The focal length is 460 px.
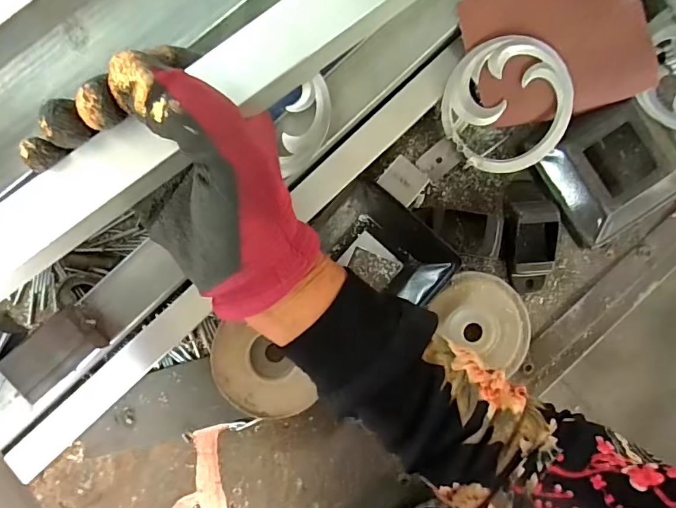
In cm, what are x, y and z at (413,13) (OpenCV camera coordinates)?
(5.6, -17.8, 34.2)

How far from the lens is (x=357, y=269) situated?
1.304 ft

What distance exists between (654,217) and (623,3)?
172mm

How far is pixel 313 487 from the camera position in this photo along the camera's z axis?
15.50 inches

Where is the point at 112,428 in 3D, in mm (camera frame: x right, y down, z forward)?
(-189, 146, 387)

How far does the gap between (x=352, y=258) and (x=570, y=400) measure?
41.73 inches

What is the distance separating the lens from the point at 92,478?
1.276 ft

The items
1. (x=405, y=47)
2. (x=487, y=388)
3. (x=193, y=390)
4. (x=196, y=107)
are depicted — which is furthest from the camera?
(x=193, y=390)

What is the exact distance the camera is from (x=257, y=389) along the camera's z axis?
37.2 cm

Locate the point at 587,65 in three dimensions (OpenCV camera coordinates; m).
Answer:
(0.197, -0.149, 0.366)

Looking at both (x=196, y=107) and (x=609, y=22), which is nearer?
(x=196, y=107)

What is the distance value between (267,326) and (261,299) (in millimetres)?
31

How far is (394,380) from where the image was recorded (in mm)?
241

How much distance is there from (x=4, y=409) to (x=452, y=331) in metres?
0.346

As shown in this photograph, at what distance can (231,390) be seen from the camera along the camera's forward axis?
37.1cm

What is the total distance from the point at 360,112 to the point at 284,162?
0.069 metres

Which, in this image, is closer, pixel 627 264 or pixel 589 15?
pixel 589 15

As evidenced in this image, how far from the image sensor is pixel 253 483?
39.5 cm

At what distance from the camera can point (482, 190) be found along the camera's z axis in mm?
396

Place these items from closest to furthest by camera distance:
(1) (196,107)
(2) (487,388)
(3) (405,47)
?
(1) (196,107), (2) (487,388), (3) (405,47)

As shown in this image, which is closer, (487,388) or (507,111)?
(487,388)

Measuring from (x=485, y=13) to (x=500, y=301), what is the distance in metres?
0.221

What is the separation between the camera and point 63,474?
38.9cm
